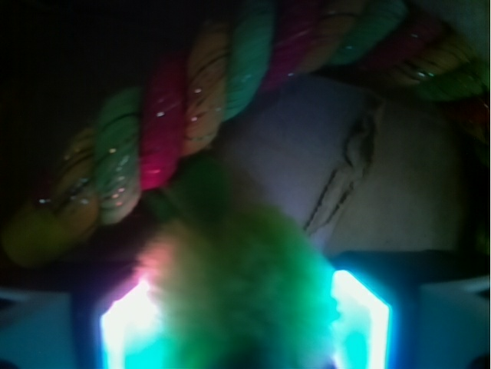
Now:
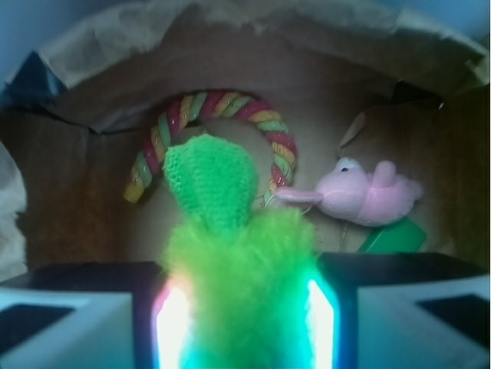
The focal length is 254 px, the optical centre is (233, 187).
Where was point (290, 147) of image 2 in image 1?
out of view
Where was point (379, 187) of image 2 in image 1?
out of view
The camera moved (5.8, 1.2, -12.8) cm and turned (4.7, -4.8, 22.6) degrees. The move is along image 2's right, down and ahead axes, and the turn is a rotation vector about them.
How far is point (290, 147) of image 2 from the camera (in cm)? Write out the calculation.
Match in image 1: out of view, so can't triangulate
Estimated depth ≈ 19.1 cm
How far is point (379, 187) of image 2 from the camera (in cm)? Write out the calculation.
Match in image 1: out of view, so can't triangulate
Estimated depth ≈ 15.7 cm
